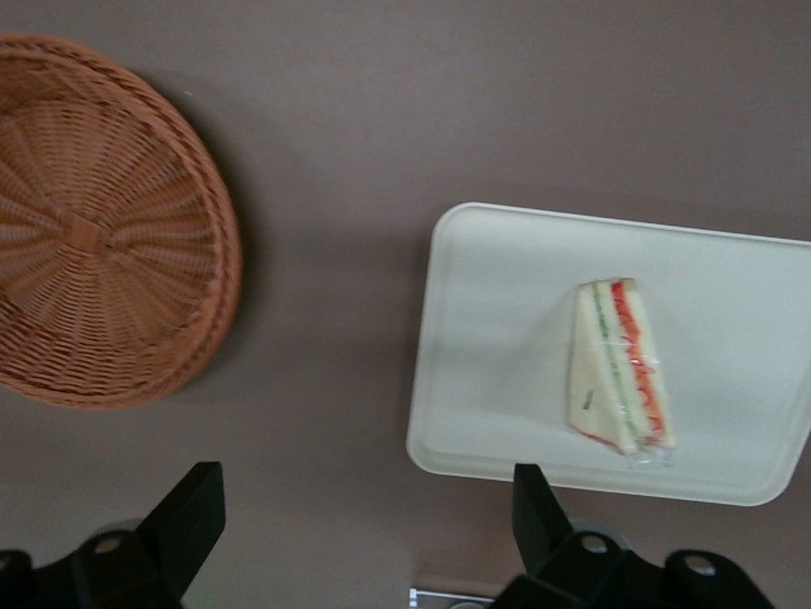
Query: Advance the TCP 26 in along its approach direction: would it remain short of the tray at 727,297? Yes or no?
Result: no
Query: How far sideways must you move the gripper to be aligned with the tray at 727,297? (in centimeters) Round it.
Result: right 30 cm
